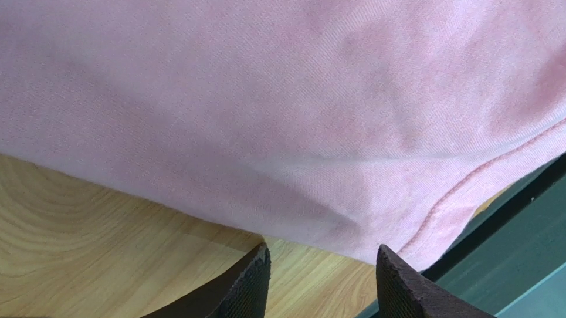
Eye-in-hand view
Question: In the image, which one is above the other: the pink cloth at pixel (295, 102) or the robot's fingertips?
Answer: the pink cloth at pixel (295, 102)

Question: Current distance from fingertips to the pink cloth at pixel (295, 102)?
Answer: 6.2 centimetres

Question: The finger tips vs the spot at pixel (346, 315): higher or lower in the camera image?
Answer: higher

